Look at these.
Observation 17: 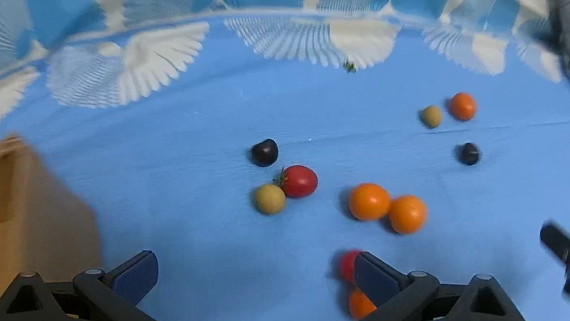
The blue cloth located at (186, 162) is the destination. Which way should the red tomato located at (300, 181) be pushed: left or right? left
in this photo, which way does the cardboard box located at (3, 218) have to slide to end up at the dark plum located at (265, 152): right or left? right
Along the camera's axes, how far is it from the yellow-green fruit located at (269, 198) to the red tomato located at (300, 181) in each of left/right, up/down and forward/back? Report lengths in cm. 3 right / 2 up / 1 forward
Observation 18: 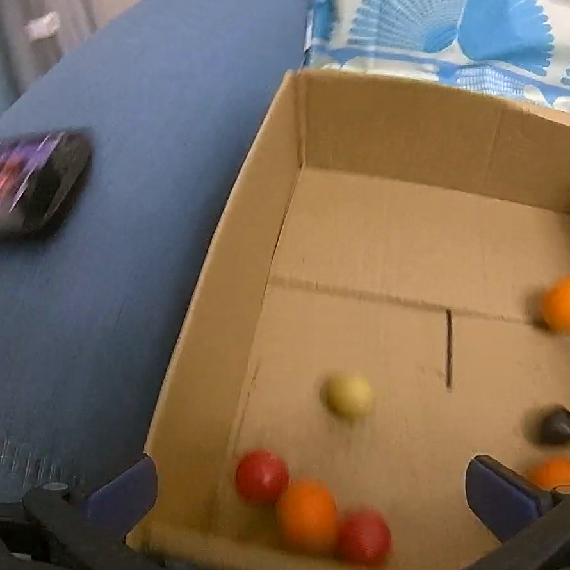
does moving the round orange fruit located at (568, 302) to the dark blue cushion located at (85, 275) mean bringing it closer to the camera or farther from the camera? closer
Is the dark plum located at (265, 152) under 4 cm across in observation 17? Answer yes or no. yes
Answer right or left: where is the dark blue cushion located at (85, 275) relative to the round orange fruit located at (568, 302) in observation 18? left
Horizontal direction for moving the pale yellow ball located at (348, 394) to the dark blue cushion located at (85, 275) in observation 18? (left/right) left
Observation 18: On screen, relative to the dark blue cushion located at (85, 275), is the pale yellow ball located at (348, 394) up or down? down
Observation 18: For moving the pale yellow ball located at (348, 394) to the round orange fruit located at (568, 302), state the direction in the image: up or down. up
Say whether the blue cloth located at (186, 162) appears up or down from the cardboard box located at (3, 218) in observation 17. up
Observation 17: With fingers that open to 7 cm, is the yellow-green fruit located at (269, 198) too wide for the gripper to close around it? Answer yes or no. no
